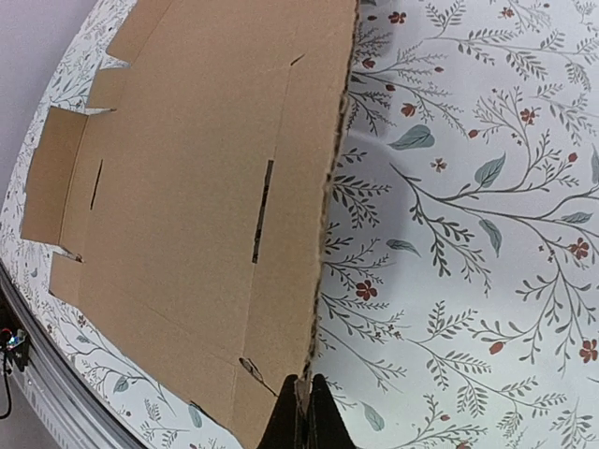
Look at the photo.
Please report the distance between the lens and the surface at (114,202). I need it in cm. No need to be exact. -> about 28 centimeters
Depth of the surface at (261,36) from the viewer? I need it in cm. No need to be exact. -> about 20 centimeters
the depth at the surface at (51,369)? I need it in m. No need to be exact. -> about 0.31 meters
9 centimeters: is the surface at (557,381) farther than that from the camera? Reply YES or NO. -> YES
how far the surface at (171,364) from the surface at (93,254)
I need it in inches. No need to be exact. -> about 6 inches
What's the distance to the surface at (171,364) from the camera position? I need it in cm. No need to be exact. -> about 21 centimeters
